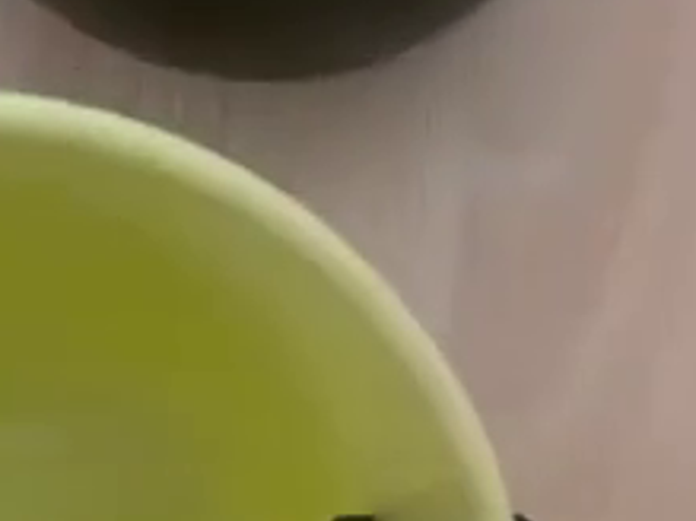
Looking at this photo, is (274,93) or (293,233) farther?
(274,93)

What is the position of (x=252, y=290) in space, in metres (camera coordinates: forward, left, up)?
(0.094, 0.009, -0.003)

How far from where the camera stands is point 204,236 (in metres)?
0.090

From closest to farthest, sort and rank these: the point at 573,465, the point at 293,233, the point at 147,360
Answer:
the point at 293,233 < the point at 147,360 < the point at 573,465

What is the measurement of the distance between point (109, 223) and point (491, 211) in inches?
3.66

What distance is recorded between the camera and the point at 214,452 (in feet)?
0.399

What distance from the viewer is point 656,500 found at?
16.5 cm

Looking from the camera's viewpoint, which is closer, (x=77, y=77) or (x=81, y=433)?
(x=81, y=433)

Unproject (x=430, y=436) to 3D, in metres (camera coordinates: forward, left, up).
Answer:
(0.085, -0.007, -0.015)

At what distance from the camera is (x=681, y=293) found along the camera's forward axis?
172mm

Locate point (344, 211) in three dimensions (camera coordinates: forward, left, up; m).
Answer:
(0.173, 0.001, 0.008)

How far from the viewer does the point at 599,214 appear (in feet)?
0.573

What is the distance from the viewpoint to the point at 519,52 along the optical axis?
0.590ft

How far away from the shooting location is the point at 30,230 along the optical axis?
96 millimetres

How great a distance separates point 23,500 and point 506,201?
0.303 ft

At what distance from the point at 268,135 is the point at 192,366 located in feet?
0.230

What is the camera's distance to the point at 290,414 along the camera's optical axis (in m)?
0.107

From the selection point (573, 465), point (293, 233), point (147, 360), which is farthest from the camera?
point (573, 465)

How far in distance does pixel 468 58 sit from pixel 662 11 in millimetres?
34

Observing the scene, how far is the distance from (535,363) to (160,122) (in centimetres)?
7.4

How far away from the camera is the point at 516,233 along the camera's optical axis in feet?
0.568

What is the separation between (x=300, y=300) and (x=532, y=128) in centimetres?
9.7

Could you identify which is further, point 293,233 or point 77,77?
point 77,77
